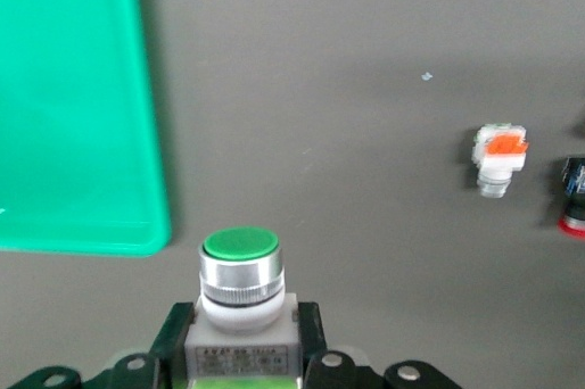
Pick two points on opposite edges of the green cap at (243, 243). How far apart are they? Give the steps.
Physical span: about 2.5 cm
Opposite edges: (204, 243), (278, 243)
Apparent span = 278 - 204 = 74 px
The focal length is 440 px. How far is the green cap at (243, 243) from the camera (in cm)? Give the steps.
Distance from the camera = focal length * physical span / apparent span = 440 * 2.5 / 74 = 14.9 cm
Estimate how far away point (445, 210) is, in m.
0.460
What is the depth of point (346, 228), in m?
0.482
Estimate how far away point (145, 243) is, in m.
0.486
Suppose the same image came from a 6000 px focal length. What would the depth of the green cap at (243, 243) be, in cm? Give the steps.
Distance from the camera = focal length * physical span / apparent span = 6000 * 2.5 / 74 = 202.7 cm
